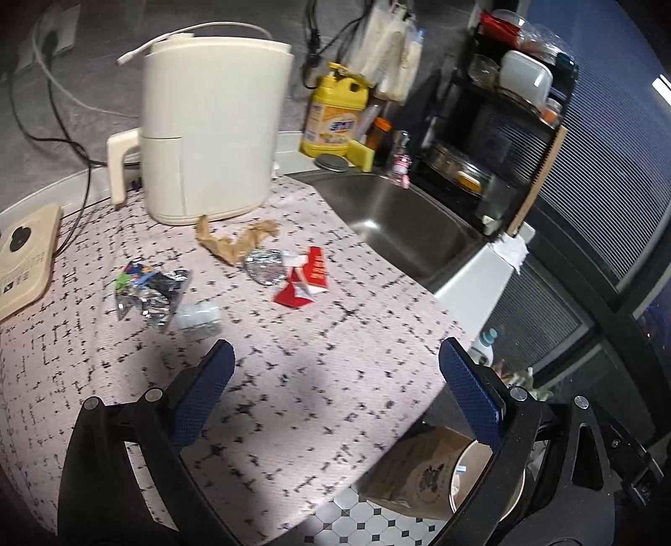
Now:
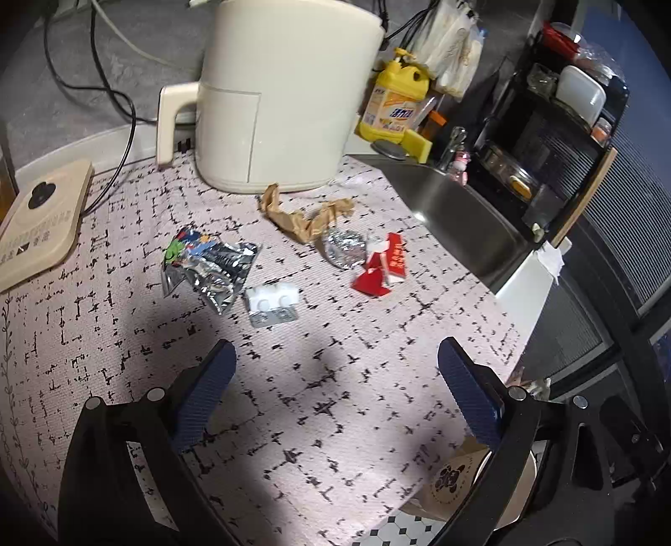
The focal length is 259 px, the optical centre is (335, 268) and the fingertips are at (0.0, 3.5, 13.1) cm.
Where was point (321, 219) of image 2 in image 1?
[245, 242]
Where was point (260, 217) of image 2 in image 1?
[197, 245]
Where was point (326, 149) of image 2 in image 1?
[249, 176]
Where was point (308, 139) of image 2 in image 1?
[230, 170]
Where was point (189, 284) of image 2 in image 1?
[137, 309]
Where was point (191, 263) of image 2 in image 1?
[135, 291]
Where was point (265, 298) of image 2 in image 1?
[191, 316]
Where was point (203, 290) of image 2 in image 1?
[144, 313]
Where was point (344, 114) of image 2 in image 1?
[261, 142]
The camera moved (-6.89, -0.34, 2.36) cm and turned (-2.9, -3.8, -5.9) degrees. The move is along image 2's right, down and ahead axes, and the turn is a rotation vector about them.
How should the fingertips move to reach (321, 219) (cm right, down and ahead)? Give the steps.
Same point in image 1: (245, 242)
Lens distortion: too large to triangulate
Depth ~ 27.5 cm
Right of the camera = (x - centre x) * depth / focal length = (321 - 335) * 27.5 / 259 = -1.5 cm
Down from the camera = (y - centre y) * depth / focal length = (219 - 268) * 27.5 / 259 = -5.2 cm
From the fingertips = (right, down, depth) - fingertips = (-1.5, -5.2, 27.5) - (0.0, 3.5, 13.1) = (-1.5, -8.7, 14.4) cm
Is that point where the fingertips would close? no
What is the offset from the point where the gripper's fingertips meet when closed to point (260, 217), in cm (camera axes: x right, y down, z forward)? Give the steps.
Same point in image 1: (197, 245)
Lens distortion: too large to triangulate
Depth ~ 29.3 cm
Right of the camera ~ -8.9 cm
Down from the camera ~ -6.0 cm
From the fingertips = (right, down, depth) - fingertips = (-8.9, -6.0, 29.3) - (0.0, 3.5, 13.1) = (-8.9, -9.5, 16.2) cm
Is that point where the fingertips would close? no
